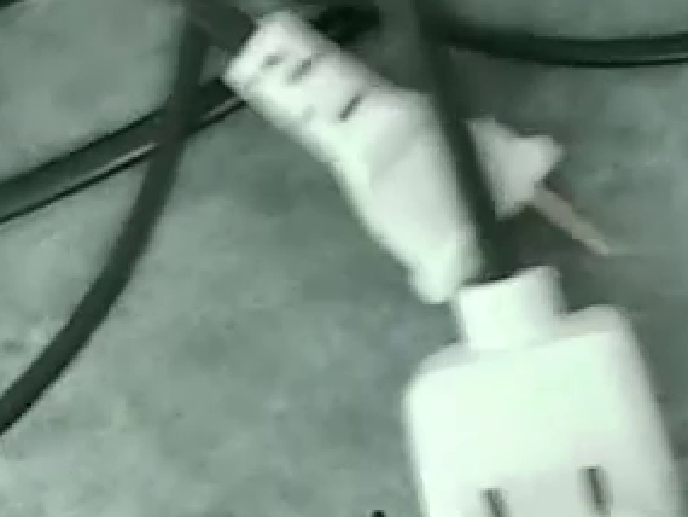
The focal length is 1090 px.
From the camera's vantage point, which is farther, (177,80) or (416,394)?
(177,80)

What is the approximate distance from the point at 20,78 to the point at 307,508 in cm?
7.1

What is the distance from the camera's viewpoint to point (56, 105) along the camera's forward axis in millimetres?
158

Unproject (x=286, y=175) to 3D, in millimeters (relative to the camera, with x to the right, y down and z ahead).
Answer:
(-8, -11, 152)

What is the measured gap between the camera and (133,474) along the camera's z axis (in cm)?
15.7

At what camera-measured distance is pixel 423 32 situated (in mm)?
141

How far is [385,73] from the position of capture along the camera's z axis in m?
0.149

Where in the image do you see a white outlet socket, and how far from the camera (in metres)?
(546, 477), 0.127 metres

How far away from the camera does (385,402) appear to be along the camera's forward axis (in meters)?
0.151

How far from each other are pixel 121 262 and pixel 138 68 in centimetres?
2.6

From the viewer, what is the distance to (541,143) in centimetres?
13.6

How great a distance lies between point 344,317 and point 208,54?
0.039 m

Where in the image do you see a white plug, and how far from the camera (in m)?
[370, 163], 0.136 m

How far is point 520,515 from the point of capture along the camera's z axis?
5.01 inches

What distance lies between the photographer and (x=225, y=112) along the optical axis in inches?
6.01

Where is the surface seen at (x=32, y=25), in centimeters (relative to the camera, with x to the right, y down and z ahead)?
(-4.1, -3.1, 15.8)

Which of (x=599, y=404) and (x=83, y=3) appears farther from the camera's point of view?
(x=83, y=3)
